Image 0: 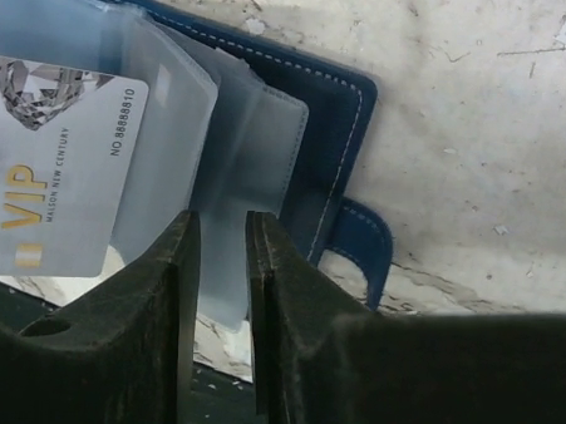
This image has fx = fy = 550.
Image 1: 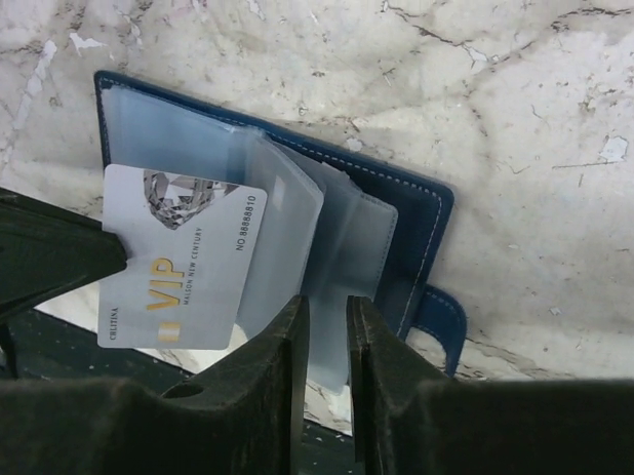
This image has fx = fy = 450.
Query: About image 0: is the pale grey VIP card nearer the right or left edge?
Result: left
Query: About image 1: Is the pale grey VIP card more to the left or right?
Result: left
